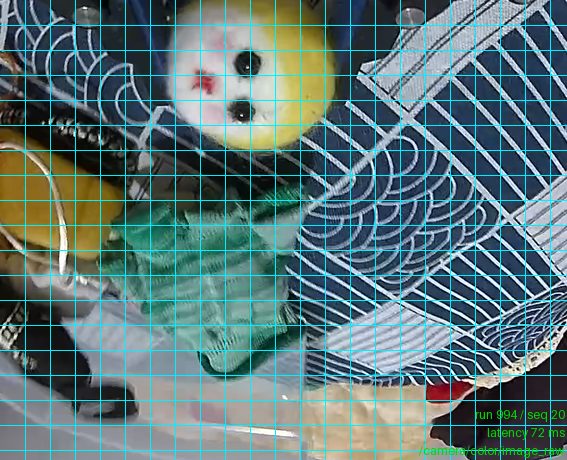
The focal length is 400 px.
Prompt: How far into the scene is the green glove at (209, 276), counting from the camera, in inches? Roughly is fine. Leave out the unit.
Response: 6

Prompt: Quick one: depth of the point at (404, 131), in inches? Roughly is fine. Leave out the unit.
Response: 5

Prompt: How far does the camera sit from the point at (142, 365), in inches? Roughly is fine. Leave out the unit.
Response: 8

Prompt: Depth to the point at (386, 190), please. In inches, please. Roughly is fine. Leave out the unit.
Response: 6

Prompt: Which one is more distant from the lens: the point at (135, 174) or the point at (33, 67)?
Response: point at (135, 174)

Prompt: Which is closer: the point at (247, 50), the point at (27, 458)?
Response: point at (247, 50)

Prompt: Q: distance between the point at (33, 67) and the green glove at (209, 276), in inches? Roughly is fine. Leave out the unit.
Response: 4

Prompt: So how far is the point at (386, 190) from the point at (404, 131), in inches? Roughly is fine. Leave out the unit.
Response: 1

